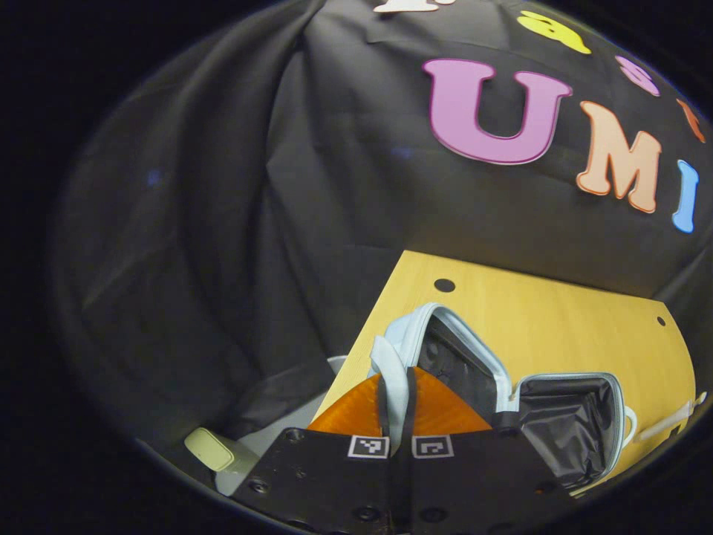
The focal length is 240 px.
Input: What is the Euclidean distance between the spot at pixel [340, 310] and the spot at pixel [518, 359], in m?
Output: It comes to 0.637 metres.
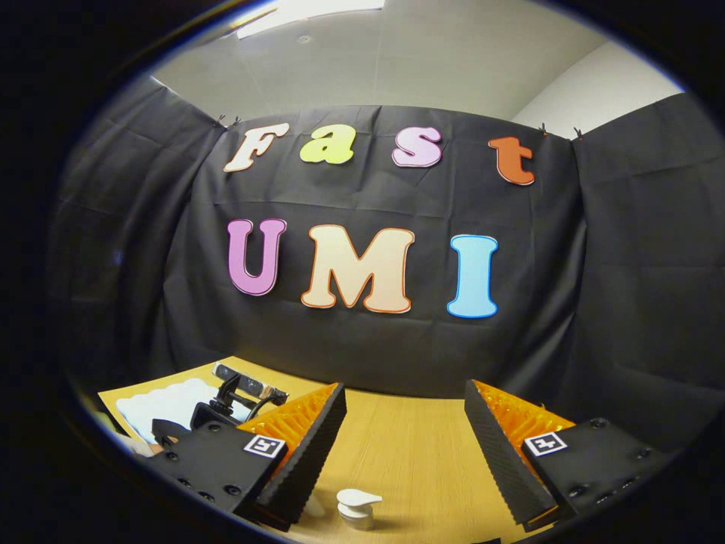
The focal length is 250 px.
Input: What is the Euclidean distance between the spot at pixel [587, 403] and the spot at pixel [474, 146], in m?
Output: It comes to 1.239 metres.
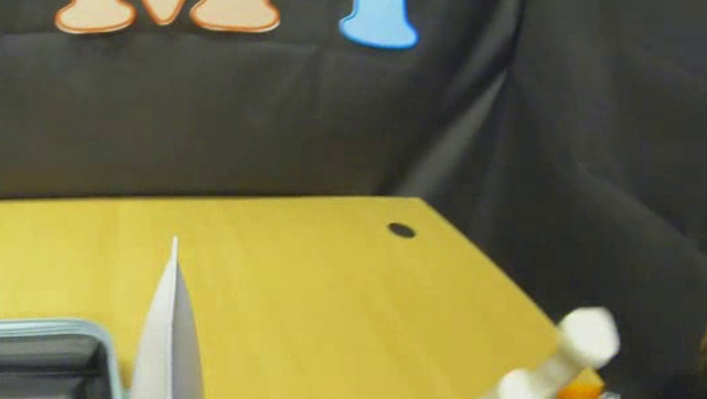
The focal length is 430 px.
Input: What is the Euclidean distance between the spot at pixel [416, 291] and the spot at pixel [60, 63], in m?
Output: It comes to 0.646 metres.
